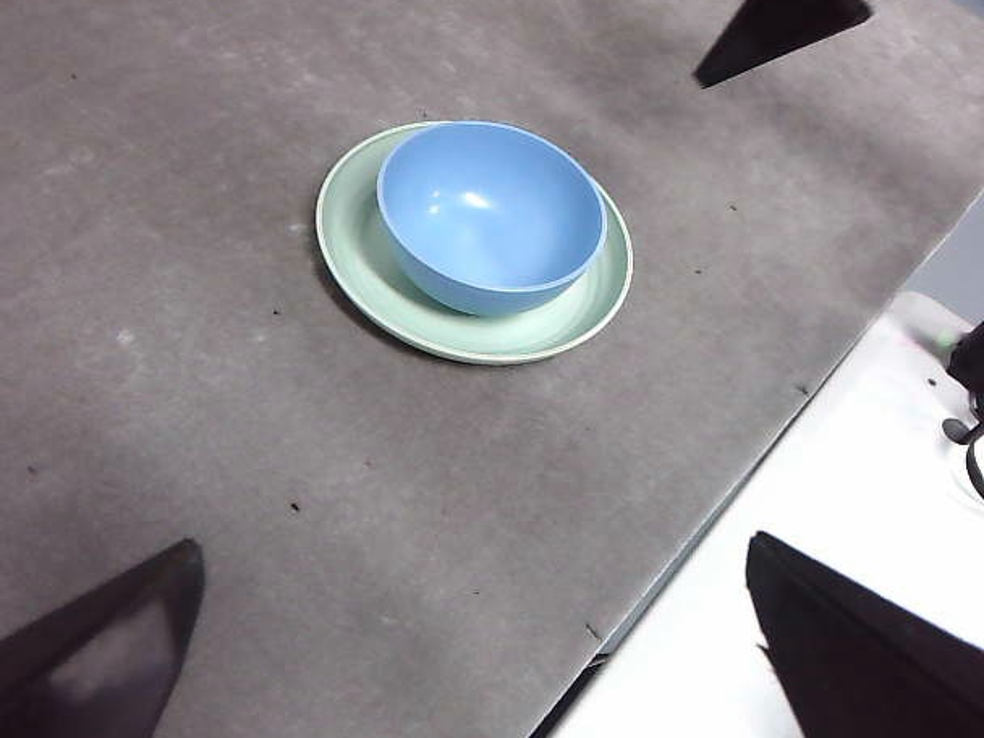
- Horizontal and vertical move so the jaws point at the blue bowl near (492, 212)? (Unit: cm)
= 0.9 to the right / 0.3 up
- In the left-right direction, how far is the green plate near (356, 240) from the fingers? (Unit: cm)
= 7.7 to the left
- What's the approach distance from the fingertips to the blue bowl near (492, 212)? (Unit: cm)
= 40.0
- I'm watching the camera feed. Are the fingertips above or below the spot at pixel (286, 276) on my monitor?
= below
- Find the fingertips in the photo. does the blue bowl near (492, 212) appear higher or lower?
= higher
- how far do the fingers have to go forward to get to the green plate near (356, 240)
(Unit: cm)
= 35.8
